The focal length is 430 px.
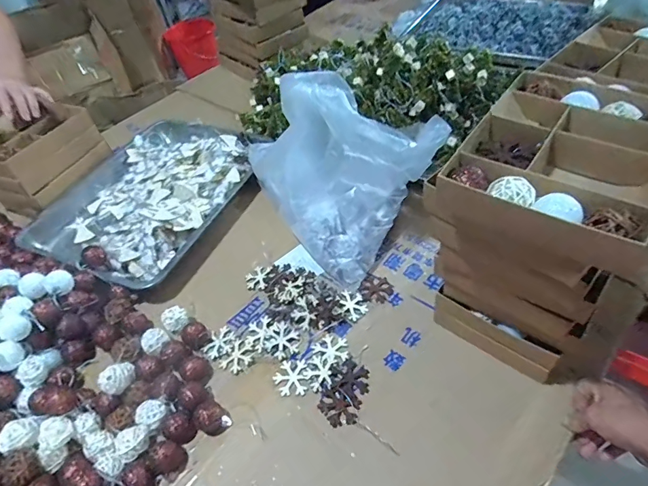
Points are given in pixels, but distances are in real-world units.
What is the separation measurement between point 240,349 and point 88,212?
45.8cm

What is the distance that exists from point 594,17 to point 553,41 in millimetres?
92

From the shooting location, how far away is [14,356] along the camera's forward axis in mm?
573

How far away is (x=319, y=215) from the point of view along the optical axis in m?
0.688

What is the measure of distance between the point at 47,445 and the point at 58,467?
0.099 ft

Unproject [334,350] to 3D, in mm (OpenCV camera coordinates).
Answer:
(15, 156, 623)

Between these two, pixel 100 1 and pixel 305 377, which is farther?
pixel 100 1

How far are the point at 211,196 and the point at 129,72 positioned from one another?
6.106 ft

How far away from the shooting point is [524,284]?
1.468ft

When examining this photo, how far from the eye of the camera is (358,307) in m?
0.668

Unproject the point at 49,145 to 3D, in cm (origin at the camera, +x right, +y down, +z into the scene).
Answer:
(-51.2, -18.2, 80.4)

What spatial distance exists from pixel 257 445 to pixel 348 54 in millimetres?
826

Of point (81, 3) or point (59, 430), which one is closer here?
point (59, 430)

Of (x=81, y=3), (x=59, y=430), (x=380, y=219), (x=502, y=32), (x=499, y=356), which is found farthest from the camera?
(x=81, y=3)

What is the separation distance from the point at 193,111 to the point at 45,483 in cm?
83.7

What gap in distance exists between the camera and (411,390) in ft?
1.915

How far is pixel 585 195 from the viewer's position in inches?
13.97

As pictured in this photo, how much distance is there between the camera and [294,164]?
70.6 cm

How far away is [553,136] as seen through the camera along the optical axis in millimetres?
408

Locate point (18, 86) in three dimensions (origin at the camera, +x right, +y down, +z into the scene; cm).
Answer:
(-55.3, -28.3, 77.9)

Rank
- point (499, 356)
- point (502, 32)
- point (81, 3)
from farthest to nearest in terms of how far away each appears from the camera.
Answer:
point (81, 3) > point (502, 32) > point (499, 356)

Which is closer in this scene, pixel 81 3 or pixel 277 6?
pixel 277 6

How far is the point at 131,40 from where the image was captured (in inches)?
87.13
